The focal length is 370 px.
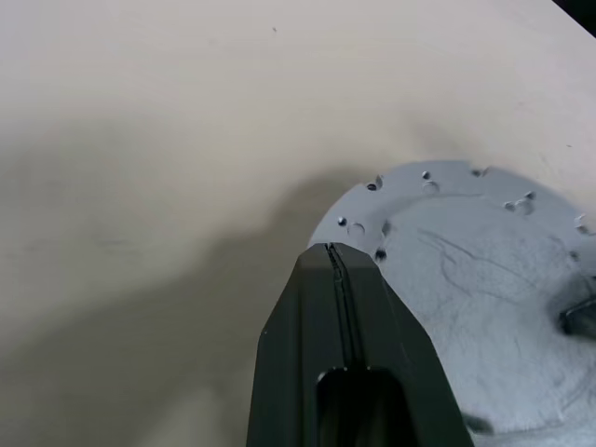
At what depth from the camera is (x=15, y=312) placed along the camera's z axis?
94 millimetres

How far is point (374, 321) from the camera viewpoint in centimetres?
6.2

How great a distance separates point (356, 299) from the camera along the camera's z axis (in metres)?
0.065

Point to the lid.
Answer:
(484, 290)

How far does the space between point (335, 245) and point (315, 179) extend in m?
0.064

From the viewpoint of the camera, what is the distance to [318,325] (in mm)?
61

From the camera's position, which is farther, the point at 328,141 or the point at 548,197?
the point at 328,141

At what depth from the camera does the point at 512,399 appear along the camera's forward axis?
8.5cm

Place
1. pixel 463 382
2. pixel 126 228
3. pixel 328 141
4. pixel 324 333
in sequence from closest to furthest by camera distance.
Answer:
pixel 324 333 < pixel 463 382 < pixel 126 228 < pixel 328 141

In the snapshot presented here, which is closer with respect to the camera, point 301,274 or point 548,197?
point 301,274

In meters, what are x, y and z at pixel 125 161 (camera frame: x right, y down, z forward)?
(-0.058, -0.021, 0.123)

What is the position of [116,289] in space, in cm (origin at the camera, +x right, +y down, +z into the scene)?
(-5.2, 1.8, 10.5)

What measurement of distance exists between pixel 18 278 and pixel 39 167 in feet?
0.116

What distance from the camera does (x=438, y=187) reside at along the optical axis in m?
0.118

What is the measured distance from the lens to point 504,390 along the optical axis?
86mm

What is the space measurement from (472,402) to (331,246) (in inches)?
1.96

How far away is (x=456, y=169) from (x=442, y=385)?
0.084 metres

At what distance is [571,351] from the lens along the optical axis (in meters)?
0.089
